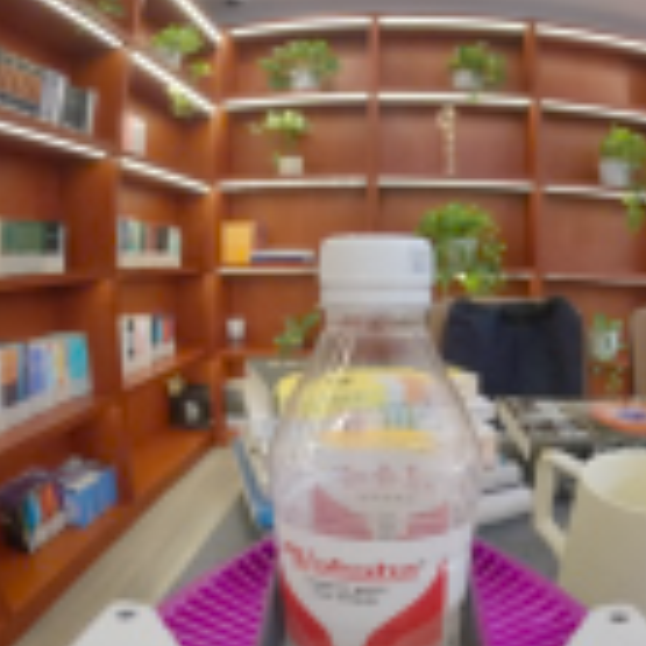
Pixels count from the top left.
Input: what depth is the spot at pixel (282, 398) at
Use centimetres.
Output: roughly 42.3 cm
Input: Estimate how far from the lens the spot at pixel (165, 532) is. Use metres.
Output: roughly 1.826 m
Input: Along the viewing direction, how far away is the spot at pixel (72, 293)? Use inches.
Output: roughly 69.4 in
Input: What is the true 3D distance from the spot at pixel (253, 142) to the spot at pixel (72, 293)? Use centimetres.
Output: roughly 133.7 cm
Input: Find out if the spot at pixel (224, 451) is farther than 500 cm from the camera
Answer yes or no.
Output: no
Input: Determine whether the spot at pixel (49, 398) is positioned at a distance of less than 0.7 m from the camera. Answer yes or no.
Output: no
